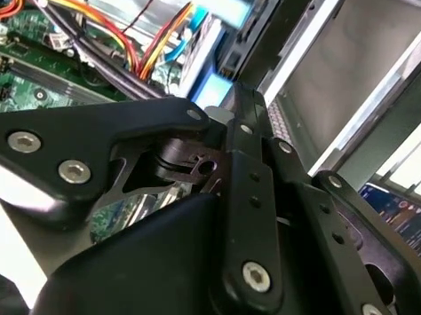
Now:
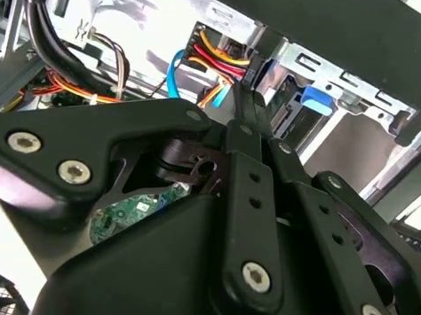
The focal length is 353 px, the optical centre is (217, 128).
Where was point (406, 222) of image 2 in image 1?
[415, 191]
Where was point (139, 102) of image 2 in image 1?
on the gripper
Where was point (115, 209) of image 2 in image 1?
hidden
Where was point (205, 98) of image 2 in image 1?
[184, 11]
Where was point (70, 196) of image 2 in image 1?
on the gripper
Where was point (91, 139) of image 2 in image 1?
on the gripper
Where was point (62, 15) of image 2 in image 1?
out of view
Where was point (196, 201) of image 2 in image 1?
on the gripper
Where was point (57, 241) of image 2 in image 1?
on the gripper
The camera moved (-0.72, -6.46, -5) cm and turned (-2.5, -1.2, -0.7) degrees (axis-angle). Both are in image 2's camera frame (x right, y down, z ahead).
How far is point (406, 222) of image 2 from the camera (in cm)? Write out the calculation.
Same point in image 1: (415, 191)
Lens distortion: small
With the camera's turn undone = (415, 191) rotated by (2.5, 1.2, 0.7) degrees = (423, 178)
Disparity in y = 178 - 222 = -44 px
Pixels from centre = 178 - 128 = 50 px
Depth = (focal length × move down - pixels from centre × move ahead) / disparity = (353 × (-6.46) - 50 × (-5)) / (-44) = (-2280.38 - (-250)) / (-44) = -2030.38 / (-44) = 46.1 cm
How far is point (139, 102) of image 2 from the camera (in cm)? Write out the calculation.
Same point in image 1: it moves with the camera, so can't triangulate
Estimated depth ≈ 10.5 cm
